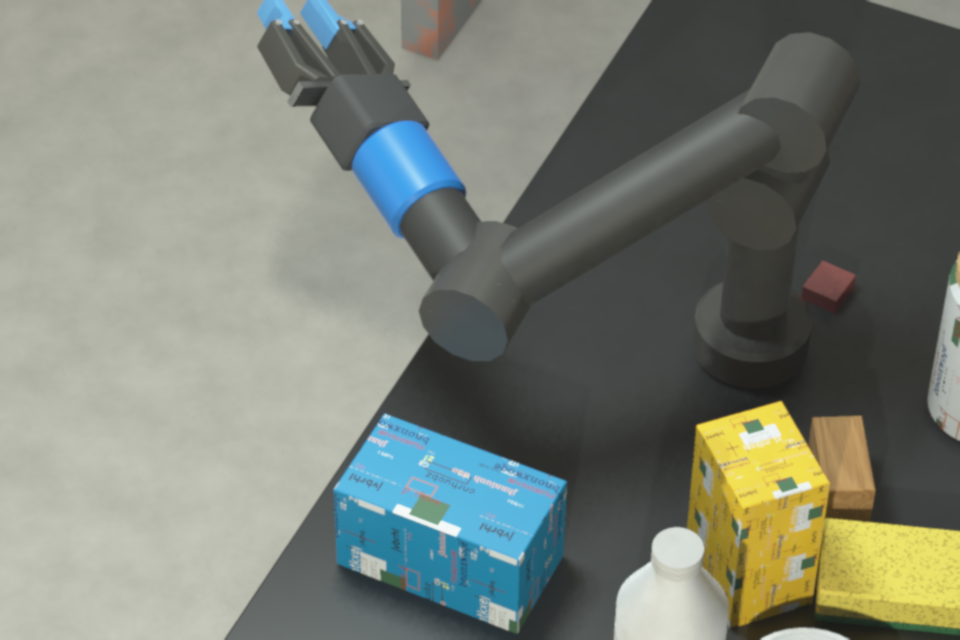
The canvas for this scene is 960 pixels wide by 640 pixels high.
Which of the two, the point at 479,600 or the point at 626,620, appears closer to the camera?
the point at 626,620

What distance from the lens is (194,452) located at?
2.838m

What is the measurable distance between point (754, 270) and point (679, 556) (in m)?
0.327

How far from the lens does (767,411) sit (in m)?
1.826

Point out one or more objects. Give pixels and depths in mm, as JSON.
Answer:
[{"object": "block", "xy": [844, 466], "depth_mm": 1906}]

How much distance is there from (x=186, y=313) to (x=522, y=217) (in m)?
0.912

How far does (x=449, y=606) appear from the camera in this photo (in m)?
1.873

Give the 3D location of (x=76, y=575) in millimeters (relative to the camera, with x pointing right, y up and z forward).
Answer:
(-383, -242, 2733)

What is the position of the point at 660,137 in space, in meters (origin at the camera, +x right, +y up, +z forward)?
(0.136, 0.138, 2.178)

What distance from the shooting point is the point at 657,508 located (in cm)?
193.2

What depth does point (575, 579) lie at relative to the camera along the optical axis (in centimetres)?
189.1

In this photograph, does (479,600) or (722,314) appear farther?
(722,314)

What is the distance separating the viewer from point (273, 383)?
9.516ft

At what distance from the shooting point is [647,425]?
1.982m

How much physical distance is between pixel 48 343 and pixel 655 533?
116.6 centimetres

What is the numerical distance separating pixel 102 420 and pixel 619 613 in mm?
1245

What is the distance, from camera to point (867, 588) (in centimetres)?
184.9
